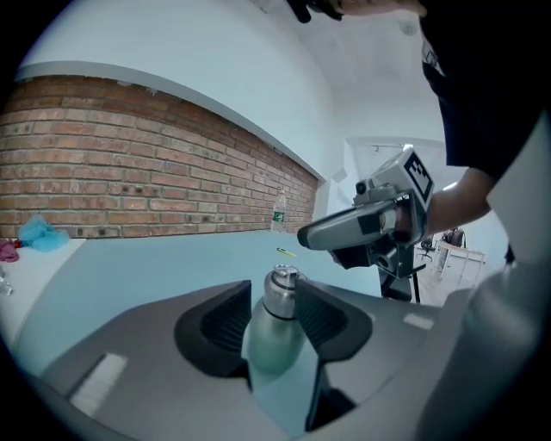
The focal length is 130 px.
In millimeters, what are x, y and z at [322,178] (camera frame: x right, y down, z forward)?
(601, -547, 1552)

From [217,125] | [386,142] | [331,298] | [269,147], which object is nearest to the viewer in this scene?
[331,298]

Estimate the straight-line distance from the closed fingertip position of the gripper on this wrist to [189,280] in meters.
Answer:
0.293

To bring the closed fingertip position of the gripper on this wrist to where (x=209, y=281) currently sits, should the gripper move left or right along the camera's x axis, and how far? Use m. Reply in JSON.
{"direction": "left", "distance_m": 0.173}

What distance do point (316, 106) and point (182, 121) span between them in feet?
4.457

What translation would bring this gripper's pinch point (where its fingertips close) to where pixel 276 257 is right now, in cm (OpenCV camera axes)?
(-0.1, 9.0, 39.7)

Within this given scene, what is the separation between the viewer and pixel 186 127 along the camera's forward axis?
457 millimetres

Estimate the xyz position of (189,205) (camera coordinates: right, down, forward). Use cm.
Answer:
(-41.1, -8.0, 56.3)

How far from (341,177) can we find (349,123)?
79.7 centimetres

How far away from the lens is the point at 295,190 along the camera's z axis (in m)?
1.286

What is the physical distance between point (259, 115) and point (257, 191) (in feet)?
1.574

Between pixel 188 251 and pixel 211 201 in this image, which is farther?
pixel 211 201

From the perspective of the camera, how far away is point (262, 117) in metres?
0.630

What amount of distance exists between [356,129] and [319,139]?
2.371 ft

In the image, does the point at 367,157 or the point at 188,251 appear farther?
the point at 367,157

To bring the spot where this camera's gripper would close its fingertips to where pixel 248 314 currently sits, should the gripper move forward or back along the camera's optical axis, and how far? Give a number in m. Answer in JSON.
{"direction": "back", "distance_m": 0.021}

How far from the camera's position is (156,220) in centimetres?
45.1

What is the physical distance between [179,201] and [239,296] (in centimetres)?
62.5

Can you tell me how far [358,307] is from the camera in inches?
2.02

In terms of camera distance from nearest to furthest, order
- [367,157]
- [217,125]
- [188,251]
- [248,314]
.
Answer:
1. [248,314]
2. [188,251]
3. [217,125]
4. [367,157]

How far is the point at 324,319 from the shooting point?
64 millimetres

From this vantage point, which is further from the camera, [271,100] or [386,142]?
[386,142]

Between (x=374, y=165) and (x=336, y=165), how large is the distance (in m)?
3.671

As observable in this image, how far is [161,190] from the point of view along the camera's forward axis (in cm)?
44.9

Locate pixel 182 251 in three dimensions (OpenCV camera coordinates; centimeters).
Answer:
(-33.2, 10.9, 40.8)

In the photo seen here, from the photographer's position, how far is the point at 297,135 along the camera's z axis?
3.027 feet

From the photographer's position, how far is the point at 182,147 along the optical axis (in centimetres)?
47.3
